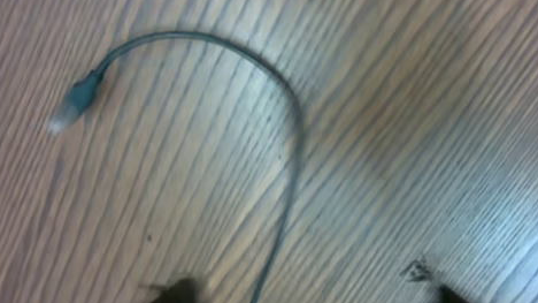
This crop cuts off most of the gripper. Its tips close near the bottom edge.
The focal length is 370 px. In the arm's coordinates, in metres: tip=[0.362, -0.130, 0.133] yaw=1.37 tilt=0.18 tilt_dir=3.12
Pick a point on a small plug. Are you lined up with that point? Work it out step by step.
Small plug: pixel (77, 101)
Spot straight below the gripper: (326, 165)
Error right in the picture ≈ -0.151 m
Error up in the picture ≈ 0.037 m
Picture right, in the arm's axes = (cos(yaw), sin(yaw)) = (cos(1.37), sin(1.37)) = (0.199, 0.980)
Picture up, in the arm's axes = (-sin(yaw), cos(yaw)) = (-0.980, 0.199)
Move = error right × picture right + error up × picture up = -0.151 × (0.199, 0.980) + 0.037 × (-0.980, 0.199) = (-0.066, -0.141) m
New position = tip + move = (0.362, -0.130) + (-0.066, -0.141) = (0.296, -0.271) m
Length of the move = √((-0.066)² + (-0.141)²) = 0.156 m
Lined up (within 0.02 m)? 0.156 ≥ 0.02, so no
